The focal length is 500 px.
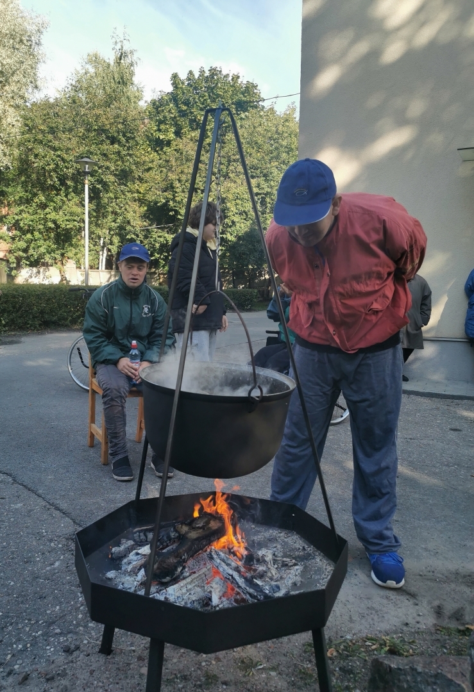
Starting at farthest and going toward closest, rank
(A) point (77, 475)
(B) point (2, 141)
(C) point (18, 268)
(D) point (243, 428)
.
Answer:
(C) point (18, 268) > (B) point (2, 141) > (A) point (77, 475) > (D) point (243, 428)

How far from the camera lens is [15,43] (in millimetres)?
18219

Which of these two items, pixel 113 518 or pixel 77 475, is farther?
pixel 77 475

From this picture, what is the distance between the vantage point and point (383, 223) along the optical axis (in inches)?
84.7

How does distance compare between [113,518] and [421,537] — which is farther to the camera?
[421,537]

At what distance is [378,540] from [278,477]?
0.59 metres

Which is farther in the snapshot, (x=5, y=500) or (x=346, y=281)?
(x=5, y=500)

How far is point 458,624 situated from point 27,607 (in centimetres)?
190

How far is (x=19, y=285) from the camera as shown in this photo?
12656 millimetres

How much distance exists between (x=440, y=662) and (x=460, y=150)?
257 inches

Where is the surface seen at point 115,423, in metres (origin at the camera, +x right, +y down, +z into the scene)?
(-0.93, 0.59, 3.82)

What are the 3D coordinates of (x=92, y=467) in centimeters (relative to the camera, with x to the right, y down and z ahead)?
(-115, 97, 399)

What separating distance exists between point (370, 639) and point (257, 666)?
1.65 ft

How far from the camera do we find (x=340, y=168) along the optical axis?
7.57 meters

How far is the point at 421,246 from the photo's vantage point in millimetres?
2223

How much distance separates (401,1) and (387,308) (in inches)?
265

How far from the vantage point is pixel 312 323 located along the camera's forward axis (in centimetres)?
246

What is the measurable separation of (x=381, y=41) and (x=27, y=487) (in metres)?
7.33

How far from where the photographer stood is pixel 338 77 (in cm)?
739

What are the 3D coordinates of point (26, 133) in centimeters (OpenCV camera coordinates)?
(-783, -792, 1859)

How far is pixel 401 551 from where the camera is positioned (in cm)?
280

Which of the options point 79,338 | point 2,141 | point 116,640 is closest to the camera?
point 116,640

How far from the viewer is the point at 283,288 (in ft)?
9.91
